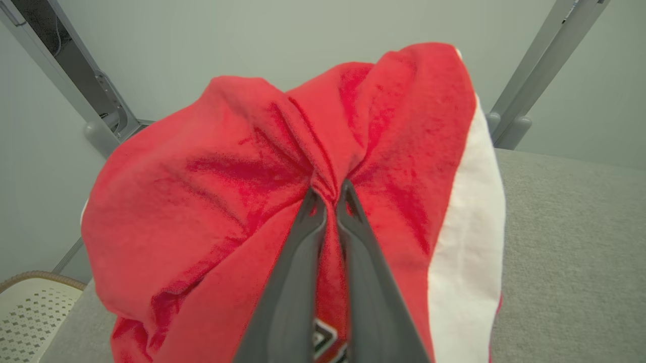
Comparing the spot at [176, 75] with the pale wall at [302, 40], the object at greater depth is the spot at [176, 75].
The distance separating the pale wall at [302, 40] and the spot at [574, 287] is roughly 50.7cm.
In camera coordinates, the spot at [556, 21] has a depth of 36.5cm.
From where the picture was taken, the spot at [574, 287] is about 17.5cm away.
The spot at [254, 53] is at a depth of 50.6cm.
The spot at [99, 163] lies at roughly 48.7cm from the camera.
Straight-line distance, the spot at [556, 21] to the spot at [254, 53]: 53.1cm.
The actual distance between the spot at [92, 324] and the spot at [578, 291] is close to 36.3cm.
